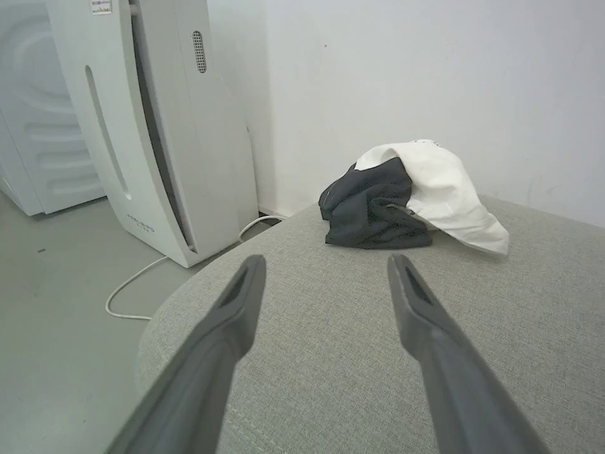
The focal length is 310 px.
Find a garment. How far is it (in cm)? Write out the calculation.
Position in the image: (363, 200)
Edges: (365, 170), (379, 249)
Size in pixels = sqrt((379 - 365)**2 + (249 - 170)**2) = 80 px
Physical size ~ 9.2 cm
Depth = focal length * physical size / size in pixels = 310 * 9.2 / 80 = 35.6 cm
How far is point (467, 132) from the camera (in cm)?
65.9
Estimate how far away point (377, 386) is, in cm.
22.9
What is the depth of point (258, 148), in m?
1.07
